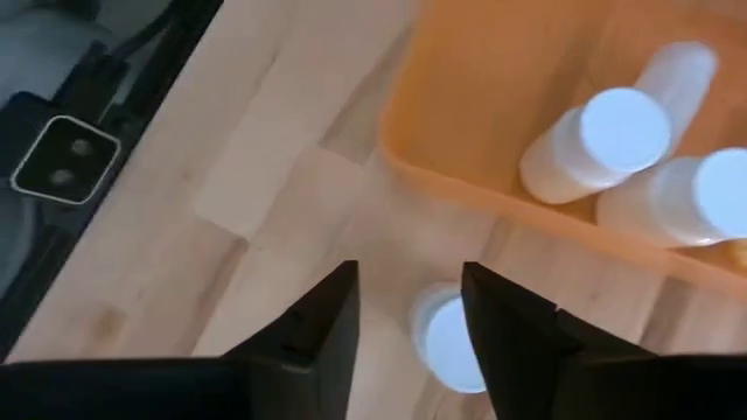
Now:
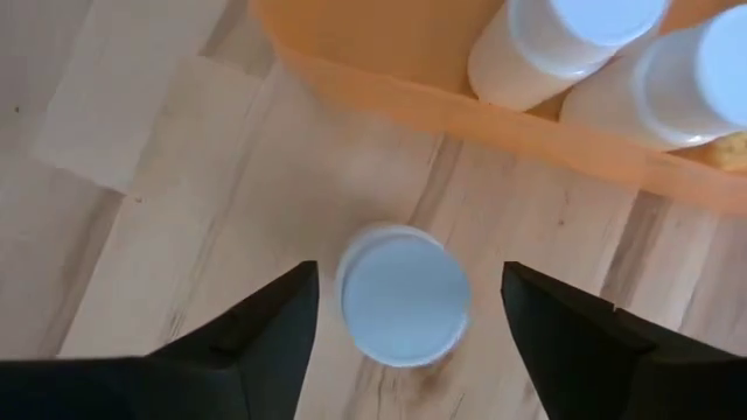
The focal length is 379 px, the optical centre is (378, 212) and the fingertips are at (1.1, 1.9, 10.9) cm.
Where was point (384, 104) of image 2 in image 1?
[452, 192]
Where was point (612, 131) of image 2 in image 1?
[635, 227]
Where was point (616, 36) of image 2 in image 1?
[631, 165]
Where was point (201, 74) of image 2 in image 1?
[318, 159]
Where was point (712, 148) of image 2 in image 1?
[733, 246]
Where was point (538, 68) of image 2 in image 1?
[572, 174]
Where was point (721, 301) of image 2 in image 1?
out of view
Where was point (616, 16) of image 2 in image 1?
[629, 151]
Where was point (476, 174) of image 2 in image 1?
[524, 249]
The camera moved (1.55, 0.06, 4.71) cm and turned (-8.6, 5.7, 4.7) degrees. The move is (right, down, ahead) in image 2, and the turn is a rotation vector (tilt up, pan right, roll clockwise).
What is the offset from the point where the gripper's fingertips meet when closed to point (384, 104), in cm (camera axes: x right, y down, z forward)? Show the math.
In image 1: (452, 192)
Lens distortion: small
Without the rotation = (452, 192) rotated by (8.6, -5.7, -4.7) degrees = (410, 130)
Shift in x = 410 - 384 = 26 px
Pixels from centre = 410 - 378 = 32 px
Depth = (focal length · move right - pixels from centre · move ahead) / shift = (379 · 1.55 - 32 · 4.71) / 26 = (587.45 - 150.72) / 26 = 436.73 / 26 = 16.8 cm
Right of the camera = (x - centre x) · depth / focal length = (384 - 378) · 16.8 / 379 = 0.3 cm
Down from the camera = (y - centre y) · depth / focal length = (104 - 212) · 16.8 / 379 = -4.8 cm
Offset = (right, down, depth) - fingertips = (0.3, -4.8, 16.8) - (1.1, 1.9, 10.9) = (-0.8, -6.7, 5.9) cm
Between the fingers? no
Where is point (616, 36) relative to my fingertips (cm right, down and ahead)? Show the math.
In image 1: (631, 165)
Lens distortion: small
Without the rotation = (631, 165) rotated by (8.6, -5.7, -4.7) degrees = (580, 91)
Shift in y = 91 - 36 = 55 px
Pixels from centre = 91 - 212 = -121 px
Depth = (focal length · move down - pixels from centre · move ahead) / shift = (379 · 0.06 - (-121) · 4.71) / 55 = (22.74 - (-569.91)) / 55 = 592.65 / 55 = 10.8 cm
Right of the camera = (x - centre x) · depth / focal length = (616 - 378) · 10.8 / 379 = 6.8 cm
Down from the camera = (y - centre y) · depth / focal length = (36 - 212) · 10.8 / 379 = -5.0 cm
Offset = (right, down, depth) - fingertips = (6.8, -5.0, 10.8) - (1.1, 1.9, 10.9) = (5.7, -6.9, -0.1) cm
Between the fingers? no
